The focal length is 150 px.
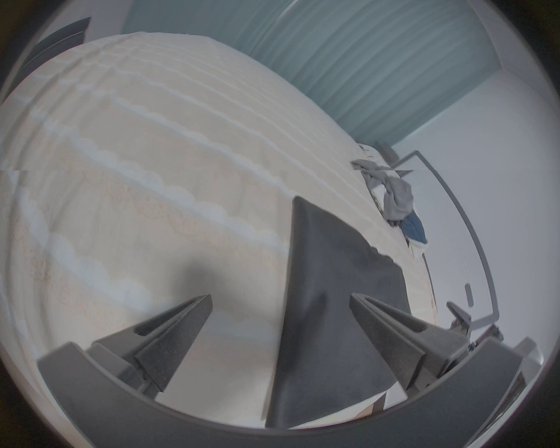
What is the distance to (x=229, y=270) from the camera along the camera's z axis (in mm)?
101

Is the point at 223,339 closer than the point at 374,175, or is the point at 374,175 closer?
the point at 223,339

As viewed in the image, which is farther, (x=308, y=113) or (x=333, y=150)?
(x=308, y=113)

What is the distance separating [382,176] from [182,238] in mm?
621

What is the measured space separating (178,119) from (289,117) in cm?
27.0

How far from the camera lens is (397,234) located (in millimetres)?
498

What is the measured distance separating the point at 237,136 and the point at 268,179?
71 millimetres

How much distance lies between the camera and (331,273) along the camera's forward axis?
0.15 metres

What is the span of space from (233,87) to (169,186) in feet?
0.92

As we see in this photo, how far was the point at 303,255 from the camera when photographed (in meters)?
0.14

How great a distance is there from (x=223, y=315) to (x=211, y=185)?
0.10m

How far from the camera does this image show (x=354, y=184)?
379 millimetres

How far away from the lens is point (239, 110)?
20.1cm

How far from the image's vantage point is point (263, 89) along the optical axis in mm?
319

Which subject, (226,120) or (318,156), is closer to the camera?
(226,120)

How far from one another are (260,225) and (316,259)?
0.214ft

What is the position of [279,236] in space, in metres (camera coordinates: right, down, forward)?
(0.000, 0.012, 0.143)

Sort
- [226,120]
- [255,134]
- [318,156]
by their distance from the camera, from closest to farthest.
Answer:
[226,120], [255,134], [318,156]

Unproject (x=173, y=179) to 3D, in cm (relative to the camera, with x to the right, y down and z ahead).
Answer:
(-8.2, -3.5, 10.2)

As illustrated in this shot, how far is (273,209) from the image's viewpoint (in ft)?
0.50

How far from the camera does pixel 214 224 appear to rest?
0.11 m

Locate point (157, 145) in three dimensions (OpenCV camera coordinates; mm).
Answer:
(-107, -69, 101)

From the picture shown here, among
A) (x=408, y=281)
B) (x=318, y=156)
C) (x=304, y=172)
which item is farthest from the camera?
(x=408, y=281)
